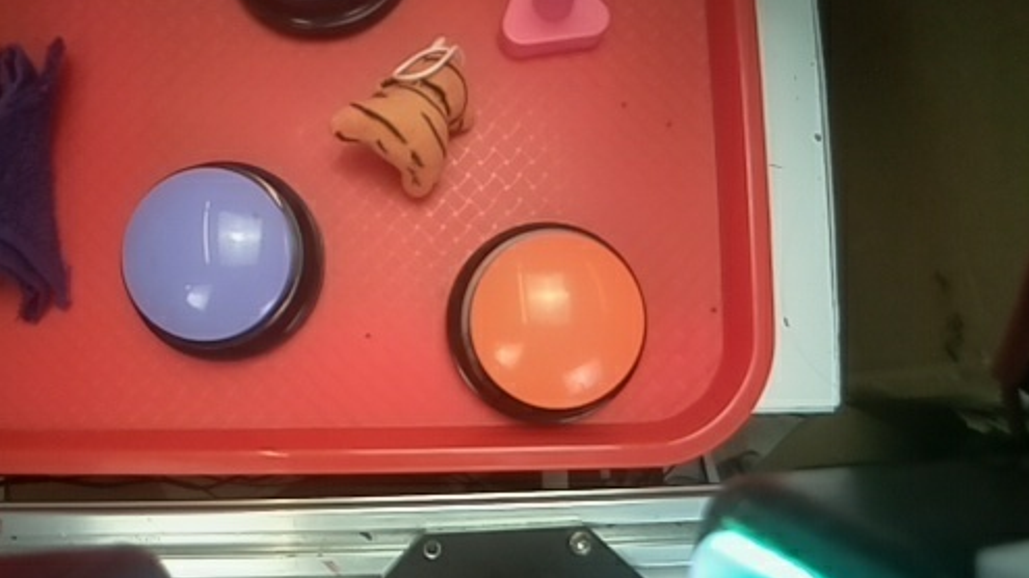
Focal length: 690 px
narrower than 3.4cm, the purple button? Format: JSON
=> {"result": false}
Next, the distance between the purple button at [221, 254] and the rag at [5, 175]. [cm] Format: JSON
=> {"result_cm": 10.1}
What's the distance from my viewpoint to the purple button (cm)? Format: JSON
=> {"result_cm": 27.1}
